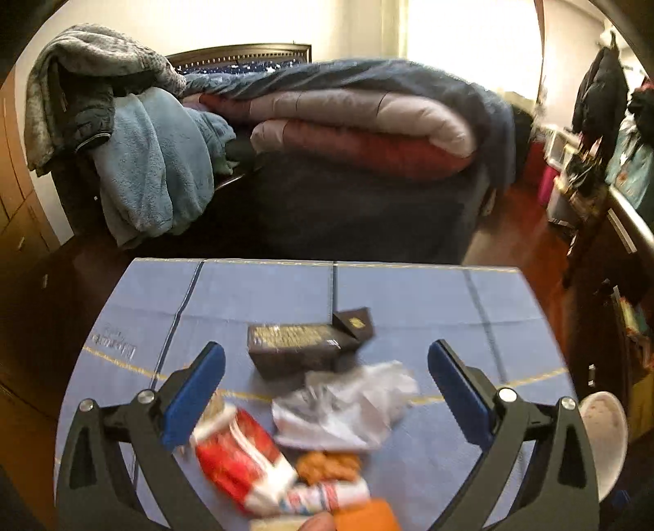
The distance between the lens and the blue desk located at [409, 294] is 26.0 centimetres.
A string stretched from the dark box located at [296, 349] to the red-and-white wrapper located at [239, 451] would measure 8.2 centimetres.
The estimated depth of the red-and-white wrapper located at [239, 451] from the camera is 12.2 centimetres.
Comparing pixel [395, 116] and the dark box located at [296, 349], the more distant object is pixel [395, 116].
Going straight from pixel [118, 300] to the blue desk located at [409, 294] covers 36.3 centimetres.
